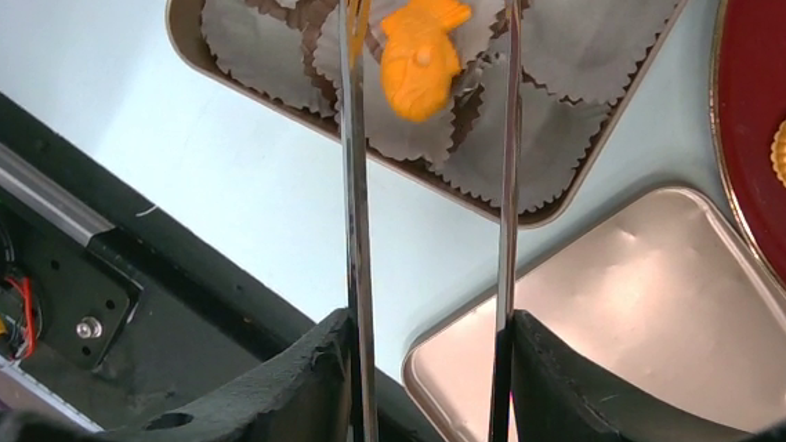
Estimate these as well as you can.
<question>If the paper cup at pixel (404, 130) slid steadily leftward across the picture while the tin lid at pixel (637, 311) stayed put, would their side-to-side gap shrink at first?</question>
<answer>no</answer>
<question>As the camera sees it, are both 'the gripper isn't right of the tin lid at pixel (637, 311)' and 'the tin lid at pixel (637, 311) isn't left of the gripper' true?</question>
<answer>yes</answer>
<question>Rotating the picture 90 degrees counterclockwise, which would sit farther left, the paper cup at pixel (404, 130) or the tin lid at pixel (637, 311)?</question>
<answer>the paper cup</answer>
